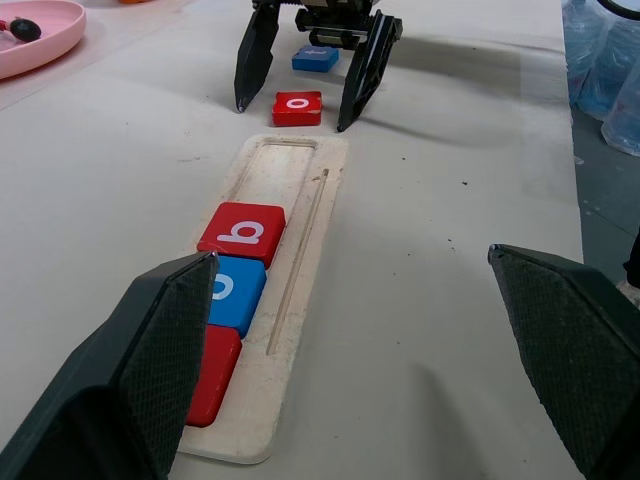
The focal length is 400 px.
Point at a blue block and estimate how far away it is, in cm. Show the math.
Location: (315, 58)
Edge pixels: (292, 57), (337, 60)
Apparent size = √((337 - 292)² + (60 - 57)²) = 45 px
Actual size ≈ 3.6 cm
Distance = focal length × actual size / apparent size = 400 × 3.6 / 45 = 32.0 cm
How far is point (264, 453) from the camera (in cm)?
11.2
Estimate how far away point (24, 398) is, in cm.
13.2
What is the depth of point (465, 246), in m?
0.17
